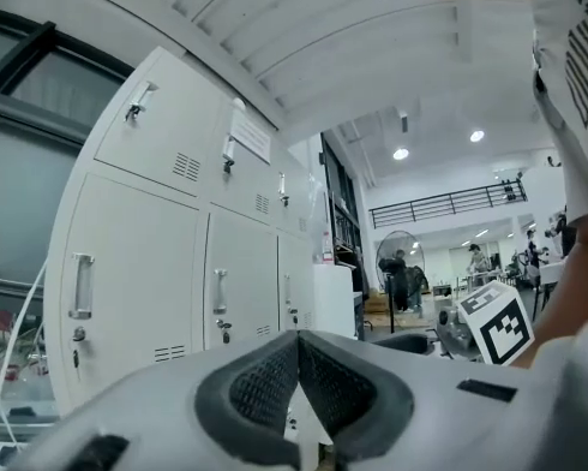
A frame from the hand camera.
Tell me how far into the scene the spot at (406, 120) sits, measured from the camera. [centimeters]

375.8

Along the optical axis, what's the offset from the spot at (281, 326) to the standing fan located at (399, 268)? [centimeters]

120.8

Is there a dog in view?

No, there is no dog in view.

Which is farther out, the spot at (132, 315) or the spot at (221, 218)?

spot at (221, 218)

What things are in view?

Lockers, a fan, a marker cube, ceiling lights, a railing, people and a gripper.

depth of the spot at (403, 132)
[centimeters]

416.9

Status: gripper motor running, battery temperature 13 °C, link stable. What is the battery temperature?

The battery temperature is 13 °C.

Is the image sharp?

No, it looks somewhat soft, especially in the background.

